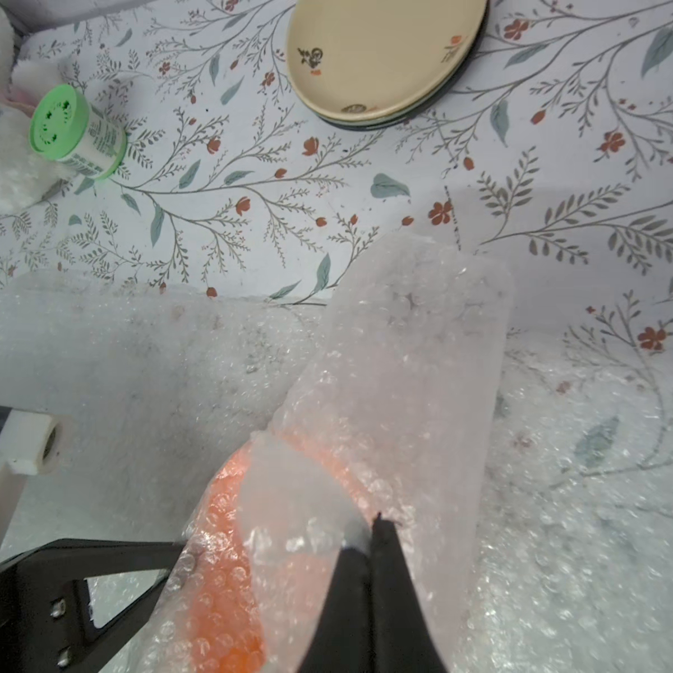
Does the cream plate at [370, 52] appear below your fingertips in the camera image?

No.

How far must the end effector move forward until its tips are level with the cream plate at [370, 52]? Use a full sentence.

Ignoring sideways offset, the cream plate at [370, 52] is ahead of the fingertips along the approach axis by 0.284 m.

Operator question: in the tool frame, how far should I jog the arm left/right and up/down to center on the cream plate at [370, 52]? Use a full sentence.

To line the gripper up with the cream plate at [370, 52] in its own frame, it should move 0.003 m left and 0.138 m up.

